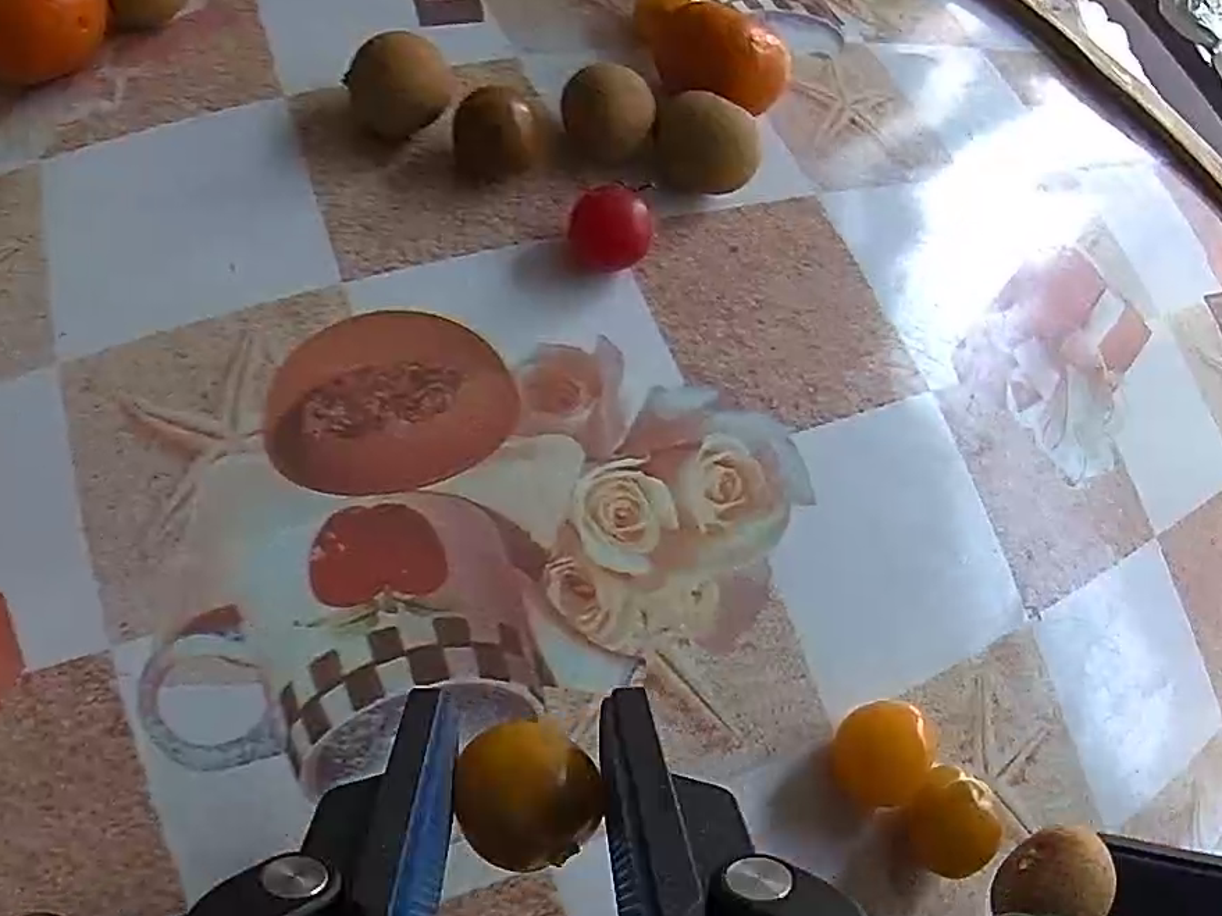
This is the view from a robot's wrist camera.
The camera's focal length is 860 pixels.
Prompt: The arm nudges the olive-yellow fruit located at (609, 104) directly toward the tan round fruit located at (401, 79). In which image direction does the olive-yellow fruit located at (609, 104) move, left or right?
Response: left

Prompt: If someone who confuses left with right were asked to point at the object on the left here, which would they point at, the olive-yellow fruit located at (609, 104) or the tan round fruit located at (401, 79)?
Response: the olive-yellow fruit

